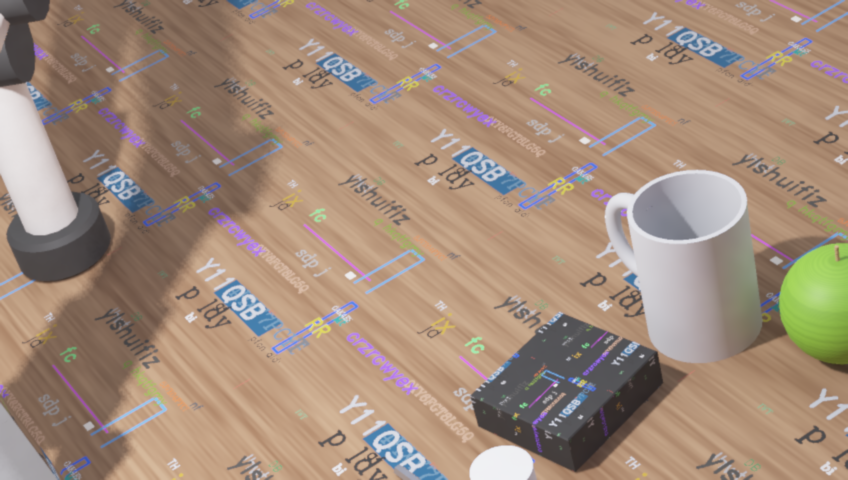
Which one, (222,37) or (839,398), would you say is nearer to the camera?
(839,398)

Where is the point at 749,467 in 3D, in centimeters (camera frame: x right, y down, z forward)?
(18.5, 12.9, 101.0)

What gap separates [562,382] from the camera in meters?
1.058

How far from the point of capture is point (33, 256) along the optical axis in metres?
1.283

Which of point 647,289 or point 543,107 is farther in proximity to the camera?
point 543,107

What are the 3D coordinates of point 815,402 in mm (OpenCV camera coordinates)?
(229, 95, 1039)

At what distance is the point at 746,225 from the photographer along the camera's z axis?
3.438 feet

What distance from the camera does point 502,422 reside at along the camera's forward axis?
3.474 ft

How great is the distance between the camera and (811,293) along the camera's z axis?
102.5 centimetres

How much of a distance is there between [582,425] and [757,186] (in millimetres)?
271

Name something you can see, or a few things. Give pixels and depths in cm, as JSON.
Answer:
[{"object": "mug", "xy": [692, 275], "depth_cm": 104.4}]

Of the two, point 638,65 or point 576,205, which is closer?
point 576,205

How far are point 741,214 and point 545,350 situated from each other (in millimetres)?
145

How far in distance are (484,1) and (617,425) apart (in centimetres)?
53.6

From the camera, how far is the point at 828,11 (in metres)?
1.363

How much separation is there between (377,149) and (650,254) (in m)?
0.351

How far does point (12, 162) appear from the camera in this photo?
1249mm

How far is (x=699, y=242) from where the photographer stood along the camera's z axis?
40.50 inches
